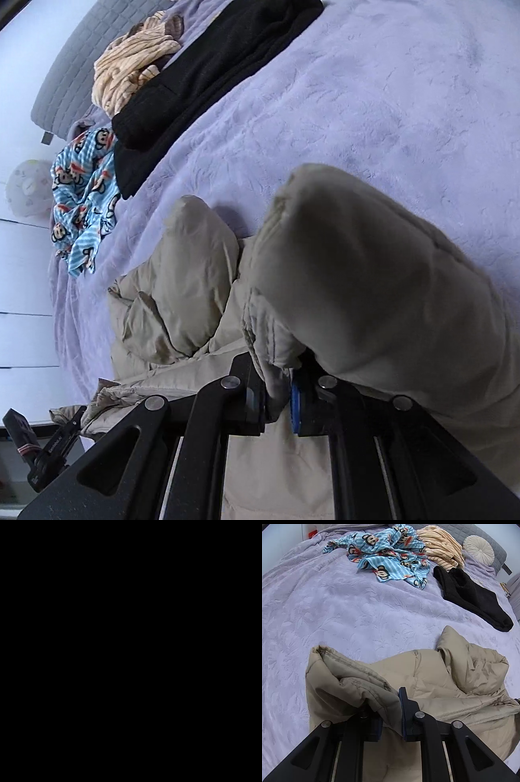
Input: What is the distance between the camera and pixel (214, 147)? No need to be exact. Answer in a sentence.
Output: Pixel (214, 147) appears at a camera distance of 283mm.
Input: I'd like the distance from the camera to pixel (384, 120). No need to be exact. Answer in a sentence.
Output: The scene depth at pixel (384, 120) is 164mm.
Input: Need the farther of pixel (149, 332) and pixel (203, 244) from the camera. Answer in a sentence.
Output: Of pixel (149, 332) and pixel (203, 244), the one sitting further away is pixel (149, 332).
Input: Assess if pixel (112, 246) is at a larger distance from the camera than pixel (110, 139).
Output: No
